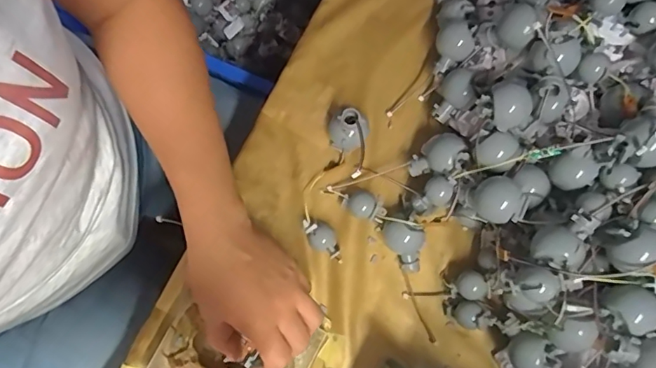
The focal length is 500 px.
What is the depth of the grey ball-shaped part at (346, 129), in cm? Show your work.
Edge pixels: (348, 107), (348, 152)
Physical span ~ 4.0 cm
Apparent span = 152 - 107 = 45 px
Depth = focal length * physical span / apparent span = 500 * 4.0 / 45 = 44.4 cm
